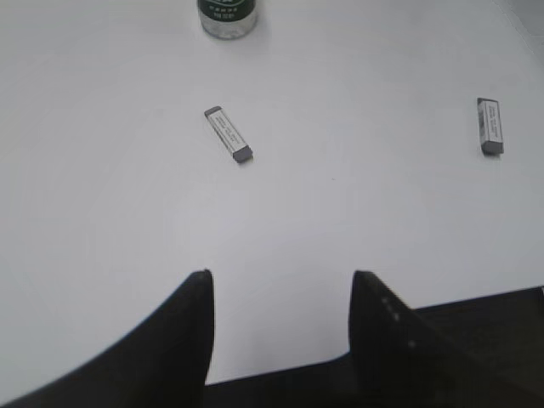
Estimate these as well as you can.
Input: Tell me the distance between the camera and pixel [333, 348]. Roughly is fine.
Output: 12 in
Input: How far away from the viewer does pixel [131, 162] sit? Roughly is fine.
Output: 14 in
Input: How far off is pixel [1, 161] from pixel [299, 184]? Roughly is fine.
Output: 10 in
Input: how far away is pixel [116, 143] from the camera in this shot
Roughly is fine.
Output: 15 in
Input: How far does the camera sit from pixel [12, 178]? Roughly is fine.
Output: 14 in
Input: How far back from the lens is pixel [299, 184]? Roughly is fine.
Output: 14 in
